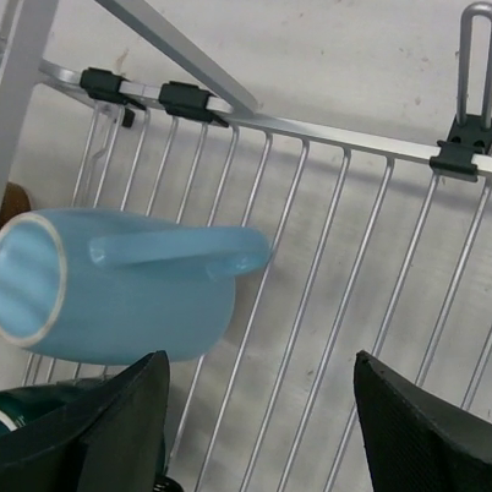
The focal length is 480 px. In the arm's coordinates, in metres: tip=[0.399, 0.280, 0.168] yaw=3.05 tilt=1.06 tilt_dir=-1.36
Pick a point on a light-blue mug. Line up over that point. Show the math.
Light-blue mug: pixel (88, 285)
Going straight down, the gripper lands at: (380, 348)
Offset right in the picture ≈ -0.081 m
Offset up in the picture ≈ 0.025 m
Picture right, in the arm's axes = (cos(yaw), sin(yaw)) = (cos(3.05), sin(3.05)) = (-0.996, 0.091)
Picture up, in the arm's axes = (-sin(yaw), cos(yaw)) = (-0.091, -0.996)
Move = offset right × picture right + offset up × picture up = -0.081 × (-0.996, 0.091) + 0.025 × (-0.091, -0.996) = (0.078, -0.032) m
Goal = tip + move = (0.399, 0.280) + (0.078, -0.032) = (0.477, 0.248) m
Distance to move = √(0.078² + (-0.032)²) = 0.084 m
Lined up before moving (within 0.02 m)? 0.084 ≥ 0.02, so no
